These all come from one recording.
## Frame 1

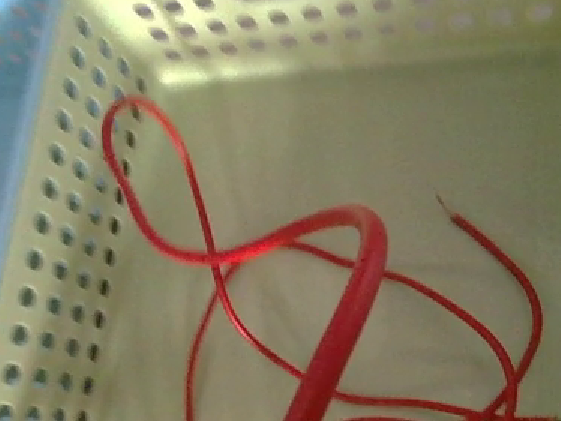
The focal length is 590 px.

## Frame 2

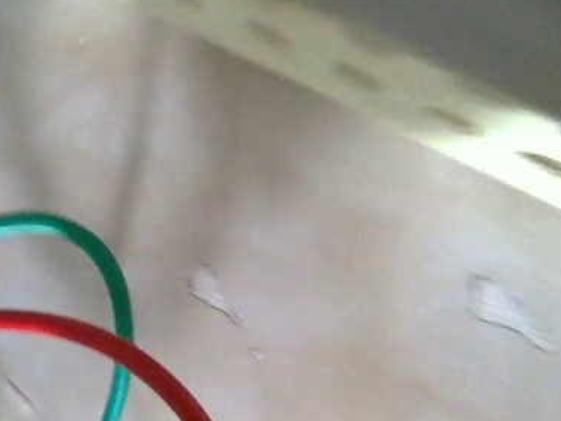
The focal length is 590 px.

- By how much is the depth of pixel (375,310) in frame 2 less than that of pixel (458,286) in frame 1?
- 13.1 centimetres
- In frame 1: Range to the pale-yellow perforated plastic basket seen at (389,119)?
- 27.5 centimetres
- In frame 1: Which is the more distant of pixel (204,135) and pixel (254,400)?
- pixel (204,135)
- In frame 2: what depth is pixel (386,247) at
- 11.0 centimetres
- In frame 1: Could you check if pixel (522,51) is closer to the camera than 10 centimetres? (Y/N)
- N
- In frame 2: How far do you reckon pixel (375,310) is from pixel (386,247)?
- 1.2 centimetres
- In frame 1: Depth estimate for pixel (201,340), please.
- 26.1 centimetres
